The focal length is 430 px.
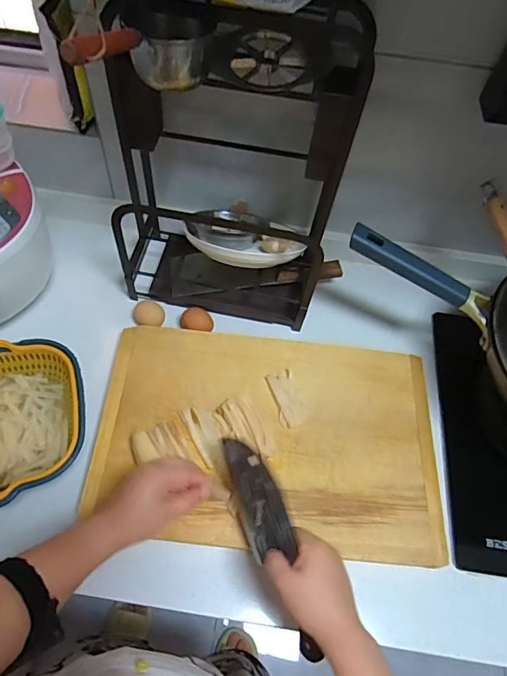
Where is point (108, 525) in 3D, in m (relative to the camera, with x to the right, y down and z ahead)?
(-0.147, 0.191, 0.420)

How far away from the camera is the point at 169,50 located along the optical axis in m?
0.465

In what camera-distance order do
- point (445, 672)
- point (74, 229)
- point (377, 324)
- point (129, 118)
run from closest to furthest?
point (129, 118)
point (74, 229)
point (377, 324)
point (445, 672)

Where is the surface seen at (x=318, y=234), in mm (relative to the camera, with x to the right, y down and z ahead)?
(98, -155, 676)

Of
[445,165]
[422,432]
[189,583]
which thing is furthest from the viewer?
[445,165]

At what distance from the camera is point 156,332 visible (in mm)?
690

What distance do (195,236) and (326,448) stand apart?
15.23 inches

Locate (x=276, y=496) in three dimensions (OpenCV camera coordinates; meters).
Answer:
(0.025, 0.174, 0.465)

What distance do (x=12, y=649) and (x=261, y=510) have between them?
0.264m

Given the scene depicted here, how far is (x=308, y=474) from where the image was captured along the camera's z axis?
589 mm

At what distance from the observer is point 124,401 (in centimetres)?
62.9

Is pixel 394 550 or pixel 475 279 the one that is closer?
pixel 394 550

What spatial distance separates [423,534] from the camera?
0.566m

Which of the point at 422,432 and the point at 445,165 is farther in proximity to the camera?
the point at 445,165

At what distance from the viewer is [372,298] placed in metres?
0.812

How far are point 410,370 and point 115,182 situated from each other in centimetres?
60.9

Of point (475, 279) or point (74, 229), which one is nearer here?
point (74, 229)

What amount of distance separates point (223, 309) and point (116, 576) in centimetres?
43.0

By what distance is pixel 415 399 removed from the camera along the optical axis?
673mm

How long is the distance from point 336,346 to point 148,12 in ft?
1.604

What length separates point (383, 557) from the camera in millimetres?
548

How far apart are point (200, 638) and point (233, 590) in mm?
826

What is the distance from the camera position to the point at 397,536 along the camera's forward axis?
56.4 centimetres
